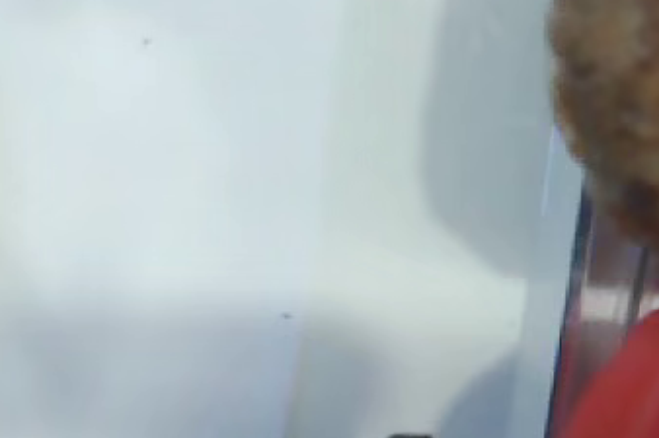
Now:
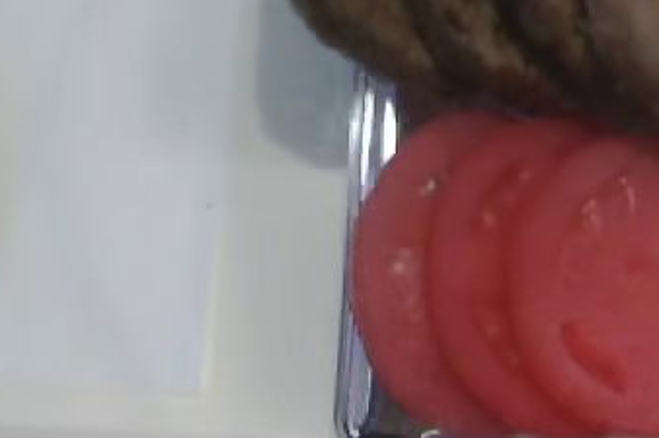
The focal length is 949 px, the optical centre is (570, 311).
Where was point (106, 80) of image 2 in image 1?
[179, 86]
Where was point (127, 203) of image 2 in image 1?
[206, 278]
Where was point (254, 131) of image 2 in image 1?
[402, 199]
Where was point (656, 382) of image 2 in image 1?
out of view
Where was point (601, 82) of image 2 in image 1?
out of view
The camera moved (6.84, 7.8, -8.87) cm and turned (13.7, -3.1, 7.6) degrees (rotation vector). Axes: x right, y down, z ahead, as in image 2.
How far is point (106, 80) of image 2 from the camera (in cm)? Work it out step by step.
Match in image 1: (179, 86)
Lens distortion: small
With the camera's turn undone = (179, 86) rotated by (-13.7, 3.1, -7.6) degrees = (235, 366)
Shift in y = 366 - 80 = 286 px
Pixels from centre = 366 - 311 = 55 px
Depth = (focal length * move down - pixels from centre * move ahead) / shift = (949 * 7.8 - 55 * (-8.87)) / 286 = (7402.2 - (-487.85)) / 286 = 7890.05 / 286 = 27.6 cm
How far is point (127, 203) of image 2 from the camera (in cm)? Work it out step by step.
Match in image 1: (206, 278)
Lens distortion: small
With the camera's turn undone = (206, 278) rotated by (-13.7, 3.1, -7.6) degrees = (269, 552)
Shift in y = 552 - 203 = 349 px
Pixels from centre = 552 - 311 = 241 px
Depth = (focal length * move down - pixels from centre * move ahead) / shift = (949 * 7.8 - 241 * (-8.87)) / 349 = (7402.2 - (-2137.67)) / 349 = 9539.87 / 349 = 27.3 cm
